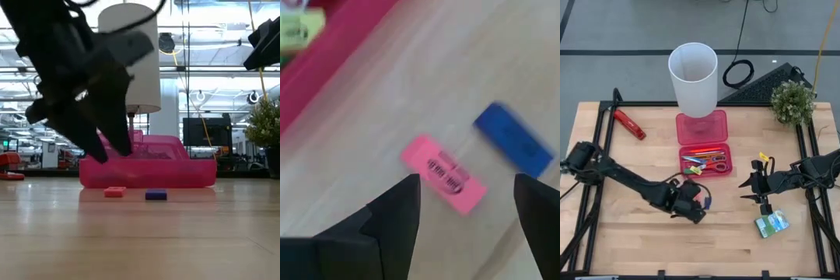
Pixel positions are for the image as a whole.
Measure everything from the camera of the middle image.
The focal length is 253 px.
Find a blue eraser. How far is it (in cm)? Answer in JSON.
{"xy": [513, 140], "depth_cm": 14.9}
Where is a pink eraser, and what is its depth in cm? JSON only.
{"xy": [443, 174], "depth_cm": 14.1}
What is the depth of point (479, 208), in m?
0.15
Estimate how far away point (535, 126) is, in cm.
15.8
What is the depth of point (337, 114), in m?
0.14
